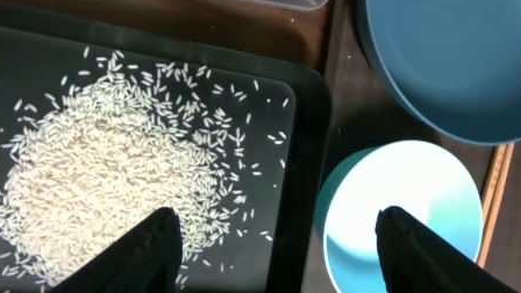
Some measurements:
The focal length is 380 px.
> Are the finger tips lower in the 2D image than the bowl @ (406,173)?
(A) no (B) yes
(B) yes
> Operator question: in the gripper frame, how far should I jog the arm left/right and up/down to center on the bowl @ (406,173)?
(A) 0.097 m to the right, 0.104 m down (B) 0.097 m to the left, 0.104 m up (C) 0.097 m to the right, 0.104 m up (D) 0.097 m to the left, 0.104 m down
(A) 0.097 m to the right, 0.104 m down
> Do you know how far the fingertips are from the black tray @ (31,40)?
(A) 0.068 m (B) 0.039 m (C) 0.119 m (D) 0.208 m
(D) 0.208 m
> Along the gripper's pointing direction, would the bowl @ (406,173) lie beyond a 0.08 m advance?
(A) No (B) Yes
(B) Yes
